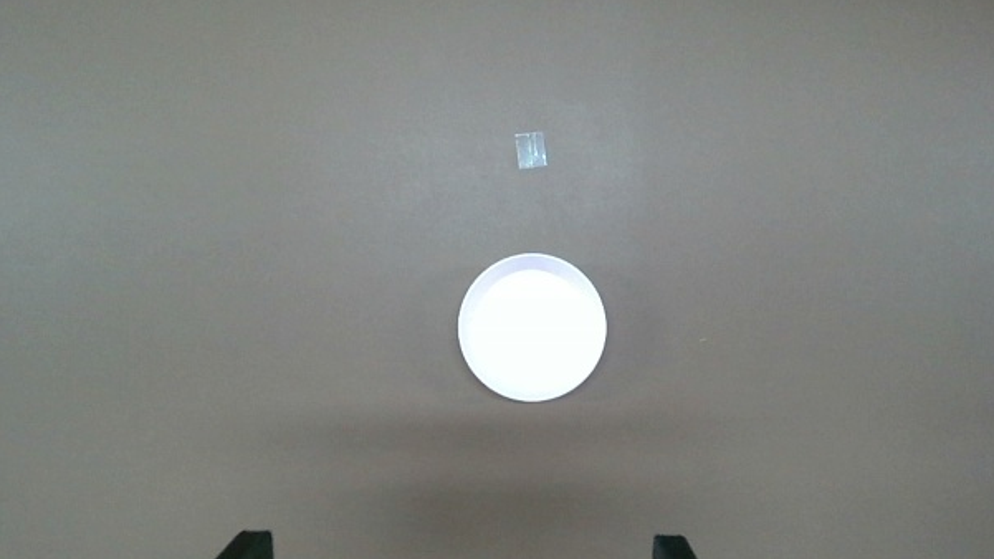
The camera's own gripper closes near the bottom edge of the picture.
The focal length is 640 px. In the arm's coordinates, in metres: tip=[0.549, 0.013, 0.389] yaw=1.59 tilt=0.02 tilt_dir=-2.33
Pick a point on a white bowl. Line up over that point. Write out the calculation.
White bowl: pixel (533, 329)
Spot straight below the gripper: (502, 343)
Gap right in the picture ~ 0.026 m
Gap up in the picture ~ 0.011 m
Picture right, in the arm's axes = (cos(yaw), sin(yaw)) = (cos(1.59), sin(1.59)) = (-0.019, 1.000)
Picture up, in the arm's axes = (-sin(yaw), cos(yaw)) = (-1.000, -0.019)
Move = gap right * picture right + gap up * picture up = 0.026 * (-0.019, 1.000) + 0.011 * (-1.000, -0.019) = (-0.011, 0.026) m
Target = tip + move = (0.549, 0.013) + (-0.011, 0.026) = (0.538, 0.039) m
Distance to move = sqrt((-0.011)**2 + 0.026**2) = 0.028 m
Lined up to begin with (within 0.02 m)? 0.028 >= 0.02, so no
